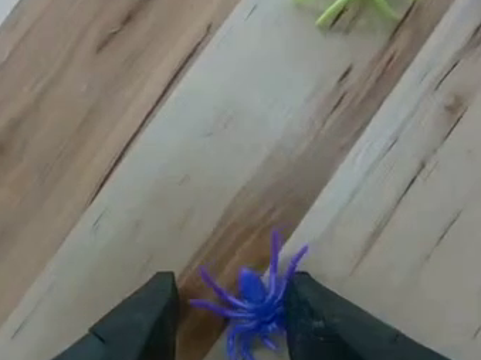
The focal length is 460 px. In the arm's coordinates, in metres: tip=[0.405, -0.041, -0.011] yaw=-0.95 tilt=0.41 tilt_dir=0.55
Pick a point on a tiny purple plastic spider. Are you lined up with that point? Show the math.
Tiny purple plastic spider: pixel (250, 306)
Where the gripper would land: (235, 297)
Gap right in the image ≈ 0.004 m
Gap up in the image ≈ -0.002 m
Image right, in the arm's axes = (cos(yaw), sin(yaw)) = (cos(-0.95), sin(-0.95)) = (0.582, -0.813)
Image up, in the arm's axes = (-sin(yaw), cos(yaw)) = (0.813, 0.582)
Move = gap right × image right + gap up × image up = 0.004 × (0.582, -0.813) + (-0.002) × (0.813, 0.582) = (0.001, -0.004) m
Goal = tip + move = (0.405, -0.041) + (0.001, -0.004) = (0.406, -0.045) m
Distance to move = √(0.001² + (-0.004)²) = 0.004 m
Lined up (within 0.02 m)? 0.004 < 0.02, so yes
